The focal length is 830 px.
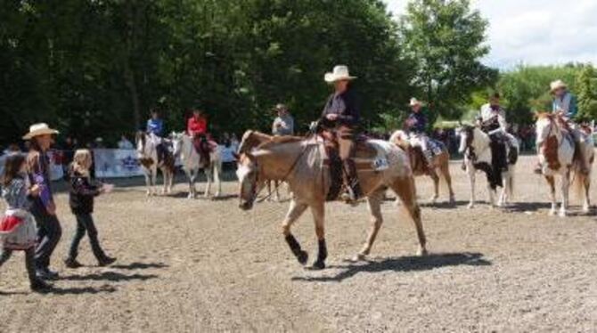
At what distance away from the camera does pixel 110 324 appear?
923cm

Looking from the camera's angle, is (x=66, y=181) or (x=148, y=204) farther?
(x=66, y=181)

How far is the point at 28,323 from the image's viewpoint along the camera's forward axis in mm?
9398

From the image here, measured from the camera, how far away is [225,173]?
133ft

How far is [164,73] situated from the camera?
4734cm

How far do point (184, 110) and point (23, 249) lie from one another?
3808 cm

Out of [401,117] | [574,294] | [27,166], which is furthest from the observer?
[401,117]

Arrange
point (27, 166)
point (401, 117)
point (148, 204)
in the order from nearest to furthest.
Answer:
point (27, 166)
point (148, 204)
point (401, 117)

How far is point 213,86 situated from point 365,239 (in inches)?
1389

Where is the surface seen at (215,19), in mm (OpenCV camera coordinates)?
(-5122, -9066, 50812)

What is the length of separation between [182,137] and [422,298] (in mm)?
16899

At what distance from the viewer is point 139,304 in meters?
10.2

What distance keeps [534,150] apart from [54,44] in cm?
3985

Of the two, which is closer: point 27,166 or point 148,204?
point 27,166

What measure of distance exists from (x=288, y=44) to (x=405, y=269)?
42609mm

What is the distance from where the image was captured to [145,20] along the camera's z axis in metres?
47.3

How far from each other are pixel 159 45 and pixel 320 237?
3729 cm

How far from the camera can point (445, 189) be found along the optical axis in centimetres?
2436

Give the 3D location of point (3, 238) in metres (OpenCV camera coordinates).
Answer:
(-3.91, 0.95, 10.95)

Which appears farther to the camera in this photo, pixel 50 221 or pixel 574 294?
pixel 50 221

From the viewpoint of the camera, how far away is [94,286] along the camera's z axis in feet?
37.7

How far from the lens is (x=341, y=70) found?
1265 centimetres

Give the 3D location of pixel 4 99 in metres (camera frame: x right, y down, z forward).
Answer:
(-13.61, -3.12, 38.31)
